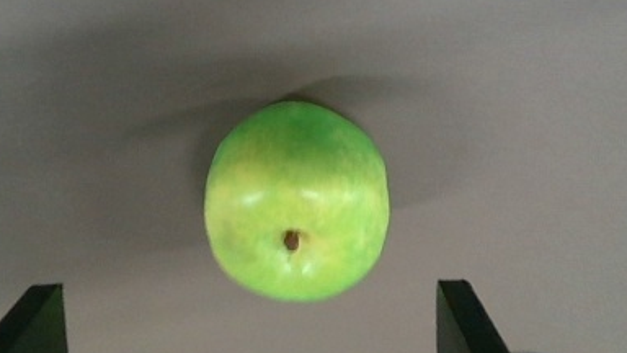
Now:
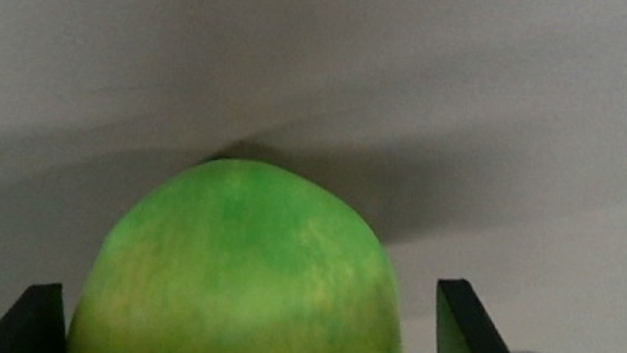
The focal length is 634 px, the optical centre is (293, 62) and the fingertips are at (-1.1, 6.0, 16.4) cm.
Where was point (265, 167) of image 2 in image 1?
[315, 105]
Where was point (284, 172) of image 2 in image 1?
[327, 108]
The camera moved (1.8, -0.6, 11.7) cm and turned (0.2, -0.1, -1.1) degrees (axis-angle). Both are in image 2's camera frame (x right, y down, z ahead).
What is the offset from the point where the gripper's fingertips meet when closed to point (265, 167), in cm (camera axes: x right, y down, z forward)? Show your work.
Same point in image 1: (315, 105)
Lens distortion: small
Corrected for the turn = (315, 105) rotated by (-0.2, 0.1, 1.1) degrees = (315, 108)
Parallax in y = 108 - 167 = -59 px
Pixels from centre = 108 - 62 = 46 px
Depth = (focal length * move down - pixels from centre * move ahead) / parallax = (634 * (-0.6) - 46 * 11.7) / (-59) = (-380.4 - 538.2) / (-59) = -918.6 / (-59) = 15.6 cm
Right of the camera = (x - centre x) * depth / focal length = (265 - 293) * 15.6 / 634 = -0.7 cm
Down from the camera = (y - centre y) * depth / focal length = (167 - 62) * 15.6 / 634 = 2.6 cm
Offset = (right, down, depth) - fingertips = (-0.7, 2.6, 15.6) - (-1.1, 6.0, 16.4) = (0.4, -3.4, -0.8) cm
Between the fingers? no
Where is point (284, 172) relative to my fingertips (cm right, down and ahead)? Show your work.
Same point in image 1: (327, 108)
Lens distortion: small
Corrected for the turn = (327, 108) rotated by (-0.2, 0.1, 1.1) degrees = (327, 111)
Parallax in y = 111 - 172 = -61 px
Pixels from centre = 111 - 62 = 49 px
Depth = (focal length * move down - pixels from centre * move ahead) / parallax = (634 * (-0.6) - 49 * 11.7) / (-61) = (-380.4 - 573.3) / (-61) = -953.7 / (-61) = 15.6 cm
Right of the camera = (x - centre x) * depth / focal length = (284 - 293) * 15.6 / 634 = -0.2 cm
Down from the camera = (y - centre y) * depth / focal length = (172 - 62) * 15.6 / 634 = 2.7 cm
Offset = (right, down, depth) - fingertips = (-0.2, 2.7, 15.6) - (-1.1, 6.0, 16.4) = (0.9, -3.3, -0.8) cm
Between the fingers? no
